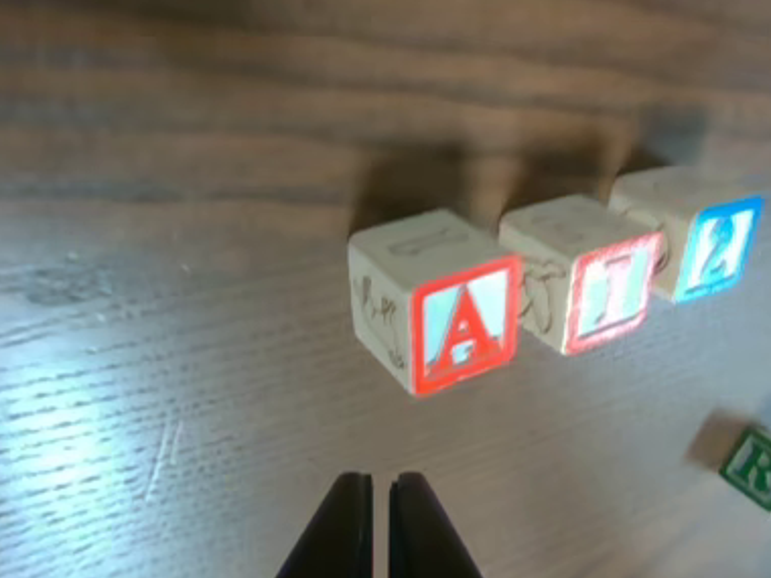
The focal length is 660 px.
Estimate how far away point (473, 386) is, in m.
0.21
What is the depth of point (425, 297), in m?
0.14
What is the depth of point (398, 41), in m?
0.15
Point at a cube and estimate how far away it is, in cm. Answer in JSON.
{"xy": [433, 270], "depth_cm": 14.3}
